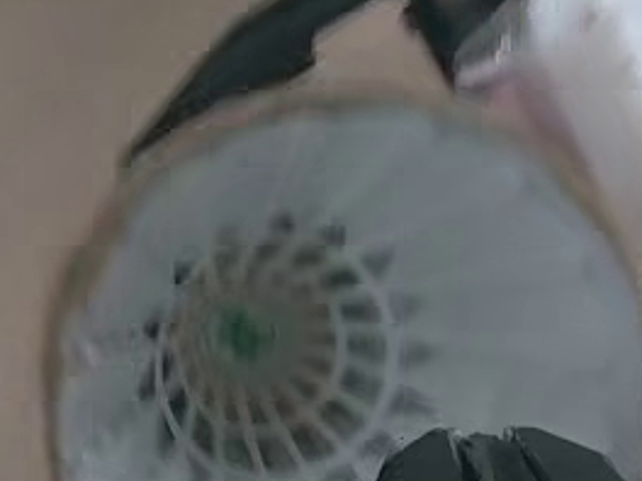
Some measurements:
### Please determine whether the spot at 200,78 is closer to the camera than the spot at 193,431.
no

### Give me the direct distance from the spot at 412,370 to the spot at 579,151. Give it in cm. Number only.
4.3

### How far is it from the spot at 276,448 over to the spot at 193,431, in cm? Number only.
1.4

### From this vantage point, how far off is the spot at 227,426, in cm? Number only.
15.8

### Distance of the spot at 412,370 from the lens, in cm? Number only.
15.4

### Tell me the distance from the viewpoint to the spot at 276,448. Give it in cm. Number only.
15.9

### depth from camera for the spot at 348,309
Give it in cm. Number only.
15.7

